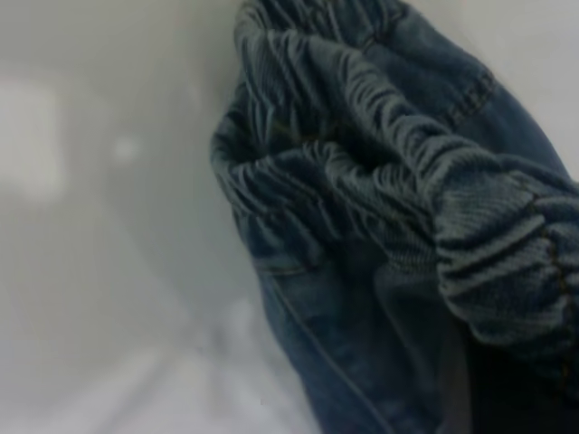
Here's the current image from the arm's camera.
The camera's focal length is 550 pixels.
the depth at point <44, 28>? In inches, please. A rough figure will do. 7 inches
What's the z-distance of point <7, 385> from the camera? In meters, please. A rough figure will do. 0.18 meters
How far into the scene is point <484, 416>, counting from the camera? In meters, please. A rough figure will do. 0.09 meters
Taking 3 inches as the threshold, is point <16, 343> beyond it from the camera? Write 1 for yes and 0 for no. 1
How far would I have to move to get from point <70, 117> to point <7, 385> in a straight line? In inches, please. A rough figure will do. 3 inches
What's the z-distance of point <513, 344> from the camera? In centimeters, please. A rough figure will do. 11 centimeters
